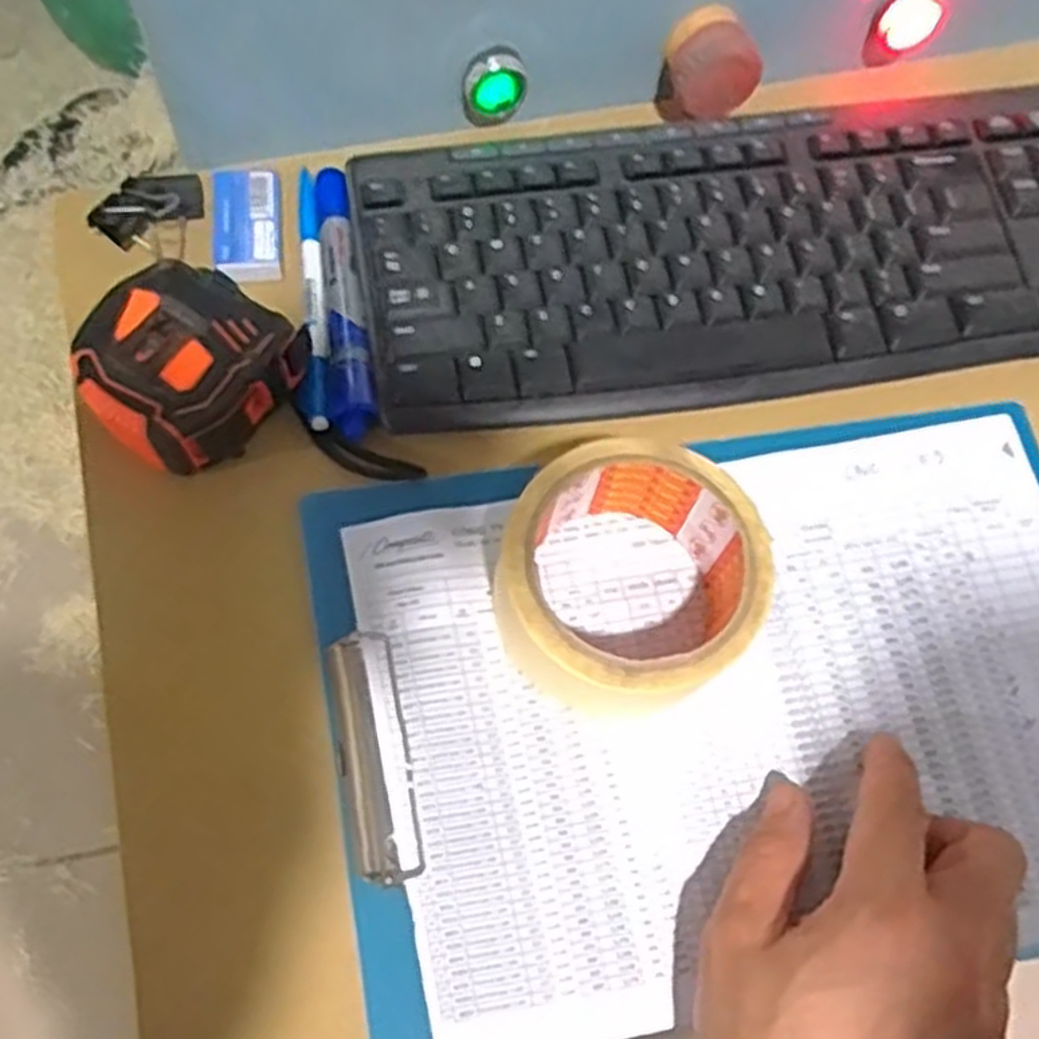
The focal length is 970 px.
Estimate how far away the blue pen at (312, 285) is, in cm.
42.7
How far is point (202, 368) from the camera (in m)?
0.376
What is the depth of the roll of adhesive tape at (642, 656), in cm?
36.7
